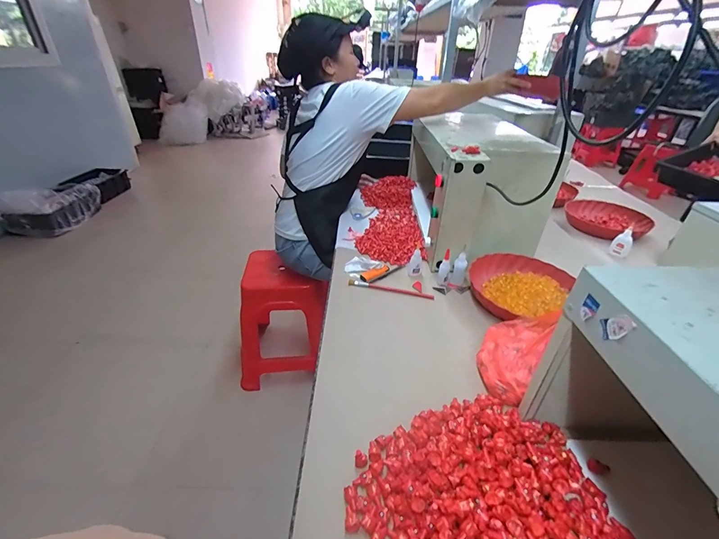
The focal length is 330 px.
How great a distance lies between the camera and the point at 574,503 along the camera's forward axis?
1.295 feet

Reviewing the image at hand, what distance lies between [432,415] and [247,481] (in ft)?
3.31

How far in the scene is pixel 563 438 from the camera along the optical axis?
0.46 meters

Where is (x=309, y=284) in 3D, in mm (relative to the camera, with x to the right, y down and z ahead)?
(-187, 54, 1255)

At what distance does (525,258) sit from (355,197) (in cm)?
64.3

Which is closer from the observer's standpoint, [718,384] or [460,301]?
[718,384]

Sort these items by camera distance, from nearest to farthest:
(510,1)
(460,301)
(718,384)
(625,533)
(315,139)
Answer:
(718,384)
(625,533)
(460,301)
(315,139)
(510,1)

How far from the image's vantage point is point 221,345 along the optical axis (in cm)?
168.2

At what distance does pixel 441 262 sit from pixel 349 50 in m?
0.79

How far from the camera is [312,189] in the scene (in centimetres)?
110.9

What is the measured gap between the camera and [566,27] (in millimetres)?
1328

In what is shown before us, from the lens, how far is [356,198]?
4.129 feet

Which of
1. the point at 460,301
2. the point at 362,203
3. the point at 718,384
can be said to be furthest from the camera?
the point at 362,203

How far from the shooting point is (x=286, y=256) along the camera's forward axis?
115.5 centimetres

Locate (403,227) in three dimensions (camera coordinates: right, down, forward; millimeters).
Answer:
(138, -133, 1049)

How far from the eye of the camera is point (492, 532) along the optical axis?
35.7 cm

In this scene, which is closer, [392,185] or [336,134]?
[336,134]

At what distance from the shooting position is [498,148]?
797 millimetres

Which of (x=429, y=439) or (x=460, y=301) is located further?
(x=460, y=301)

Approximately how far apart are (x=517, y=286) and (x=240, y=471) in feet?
3.72

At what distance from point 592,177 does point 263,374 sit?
175.0 centimetres

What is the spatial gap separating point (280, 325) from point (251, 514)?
79.9 cm

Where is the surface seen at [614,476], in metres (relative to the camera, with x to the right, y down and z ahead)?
(0.339, 0.275, 0.446)
